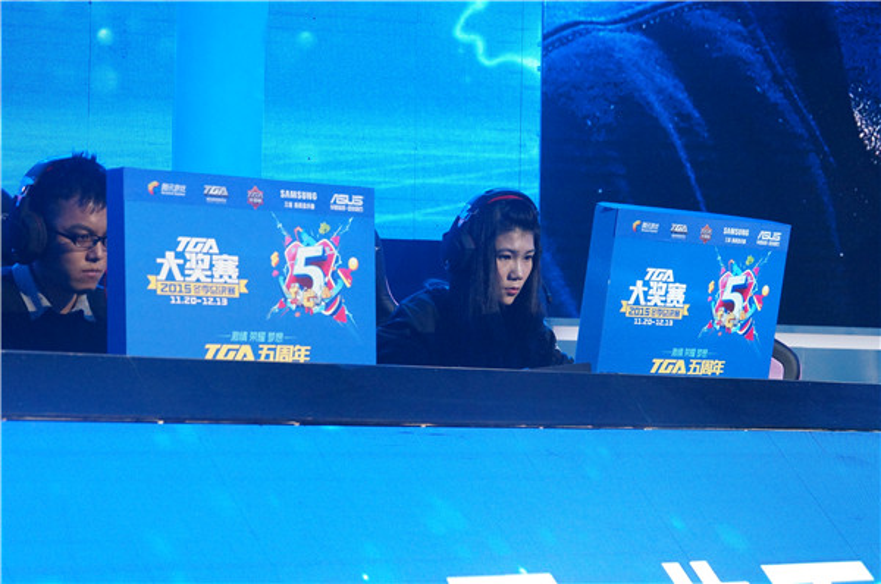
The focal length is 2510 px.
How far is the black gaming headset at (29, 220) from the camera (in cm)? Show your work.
Endpoints: (32, 166), (26, 264)
True span ≈ 18.9 cm
Span in pixels = √((32 − 26)² + (264 − 166)²) = 98 px
Depth = focal length × true span ÷ span in pixels = 2510 × 18.9 ÷ 98 = 484.1 cm
